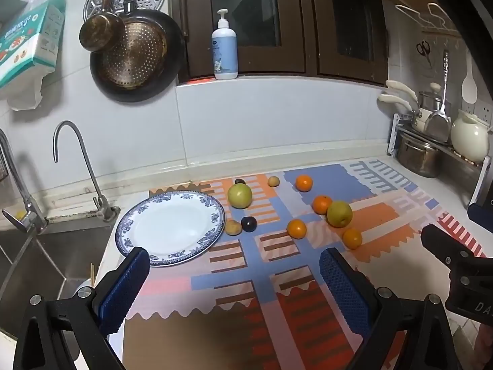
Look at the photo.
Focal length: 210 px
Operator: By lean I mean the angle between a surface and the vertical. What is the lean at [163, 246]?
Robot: 85°
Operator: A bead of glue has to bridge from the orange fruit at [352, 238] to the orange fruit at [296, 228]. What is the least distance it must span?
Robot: 63 mm
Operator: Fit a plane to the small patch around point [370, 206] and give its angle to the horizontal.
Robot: 0°
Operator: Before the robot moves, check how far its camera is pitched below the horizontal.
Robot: 30°
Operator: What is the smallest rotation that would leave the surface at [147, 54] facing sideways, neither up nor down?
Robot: 3°
